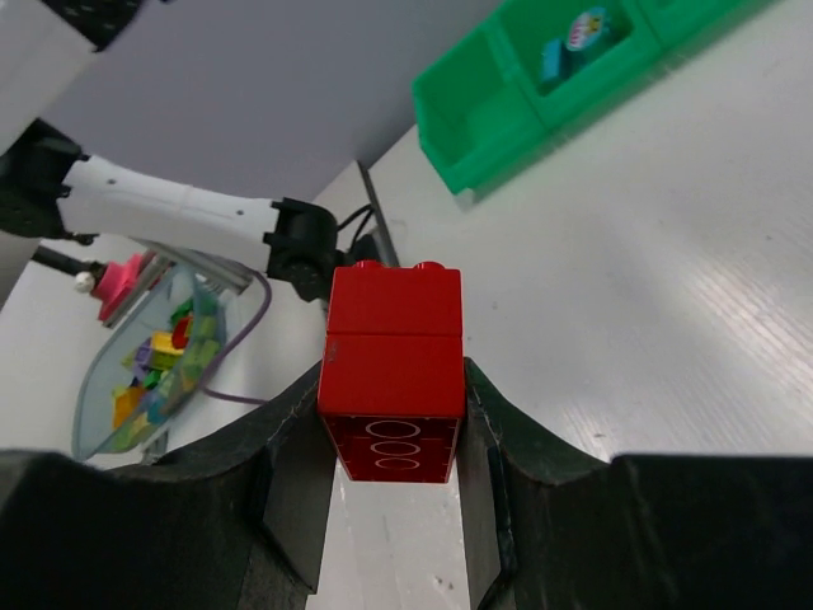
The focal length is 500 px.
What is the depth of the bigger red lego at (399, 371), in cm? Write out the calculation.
Actual size ≈ 3.2 cm
Edges: (322, 370), (463, 373)
Size in the image = √((463 − 322)² + (373 − 370)²) = 141 px
Depth = focal length × actual size / size in the image = 500 × 3.2 / 141 = 11.3 cm
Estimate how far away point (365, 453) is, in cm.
13.5
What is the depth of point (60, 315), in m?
1.69
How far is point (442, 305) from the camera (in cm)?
12.1
